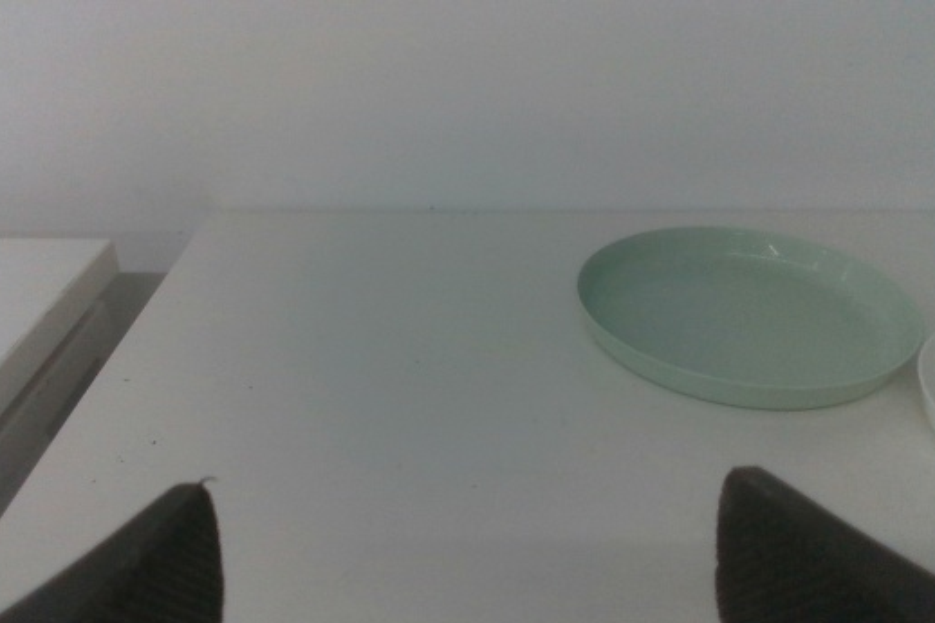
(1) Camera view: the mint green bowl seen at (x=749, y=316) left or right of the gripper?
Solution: right
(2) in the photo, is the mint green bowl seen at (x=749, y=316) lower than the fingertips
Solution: no
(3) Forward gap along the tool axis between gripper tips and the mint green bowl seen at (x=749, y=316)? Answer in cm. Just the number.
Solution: 34.8
